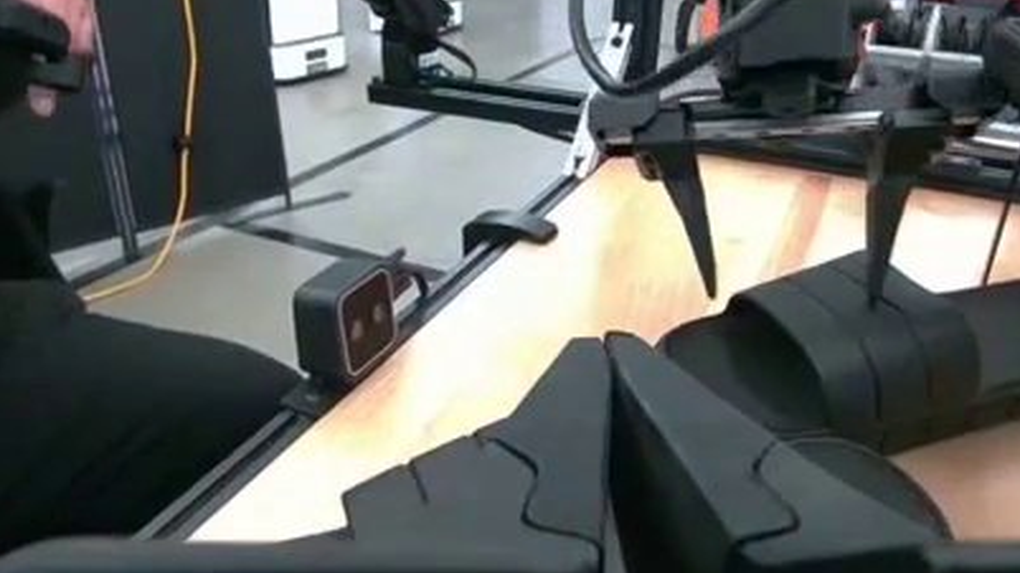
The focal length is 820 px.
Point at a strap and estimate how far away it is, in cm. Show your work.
Location: (891, 353)
Edges: (808, 269), (935, 411)
Apparent span = sqrt((935 - 808)^2 + (411 - 269)^2) = 191 px
Real span: about 8.3 cm
Depth = focal length * real span / apparent span = 820 * 8.3 / 191 = 35.6 cm
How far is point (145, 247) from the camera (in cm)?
202.5
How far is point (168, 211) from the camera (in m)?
2.063
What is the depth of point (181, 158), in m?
2.048
